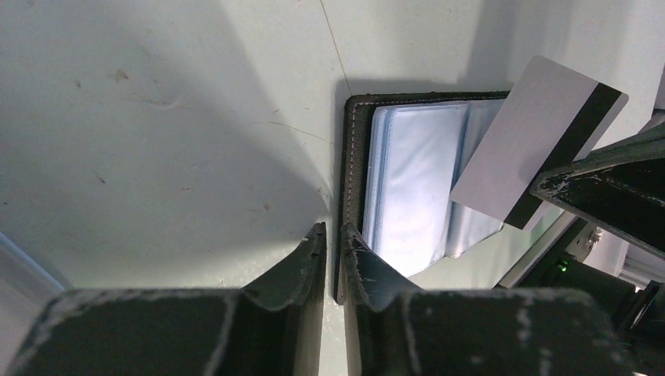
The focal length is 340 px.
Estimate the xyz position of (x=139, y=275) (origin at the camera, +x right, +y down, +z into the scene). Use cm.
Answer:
(-6.5, 2.9, 11.2)

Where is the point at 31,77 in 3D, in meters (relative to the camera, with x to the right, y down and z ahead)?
(-0.075, -0.027, 0.082)

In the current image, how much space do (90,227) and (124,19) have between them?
60 mm

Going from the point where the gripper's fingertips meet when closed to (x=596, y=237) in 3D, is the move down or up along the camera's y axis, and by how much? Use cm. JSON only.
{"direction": "down", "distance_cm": 4.1}

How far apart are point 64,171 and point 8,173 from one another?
0.01m

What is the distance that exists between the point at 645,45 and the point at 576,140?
0.27m

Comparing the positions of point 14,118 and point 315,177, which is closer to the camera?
point 14,118

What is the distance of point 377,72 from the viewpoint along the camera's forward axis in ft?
0.48

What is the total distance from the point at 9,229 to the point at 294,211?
0.09 metres

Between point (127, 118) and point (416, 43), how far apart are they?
0.398 ft

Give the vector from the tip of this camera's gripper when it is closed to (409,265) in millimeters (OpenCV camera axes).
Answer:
(43, 24, 39)

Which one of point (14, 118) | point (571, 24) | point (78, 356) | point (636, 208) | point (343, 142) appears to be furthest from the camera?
point (571, 24)

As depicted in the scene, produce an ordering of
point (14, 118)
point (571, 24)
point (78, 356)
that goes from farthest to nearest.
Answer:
point (571, 24) → point (14, 118) → point (78, 356)

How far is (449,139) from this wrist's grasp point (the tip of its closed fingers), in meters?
0.08

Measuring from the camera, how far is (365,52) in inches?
5.44

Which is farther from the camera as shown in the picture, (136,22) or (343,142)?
(343,142)

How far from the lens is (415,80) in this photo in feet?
0.52

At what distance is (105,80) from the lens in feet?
0.30

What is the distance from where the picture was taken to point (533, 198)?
18.8 cm

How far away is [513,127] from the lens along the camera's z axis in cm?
17.7

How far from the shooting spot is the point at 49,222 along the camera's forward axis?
93 millimetres

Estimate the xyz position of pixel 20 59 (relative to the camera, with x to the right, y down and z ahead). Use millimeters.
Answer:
(-75, -31, 80)

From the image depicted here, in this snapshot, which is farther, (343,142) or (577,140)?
(577,140)

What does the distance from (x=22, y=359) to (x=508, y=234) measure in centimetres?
30.0

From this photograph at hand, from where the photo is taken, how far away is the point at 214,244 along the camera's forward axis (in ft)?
0.41

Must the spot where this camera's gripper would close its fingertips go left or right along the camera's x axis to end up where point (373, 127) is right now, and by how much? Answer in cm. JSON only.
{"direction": "right", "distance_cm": 1.8}

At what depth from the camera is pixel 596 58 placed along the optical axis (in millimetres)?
274
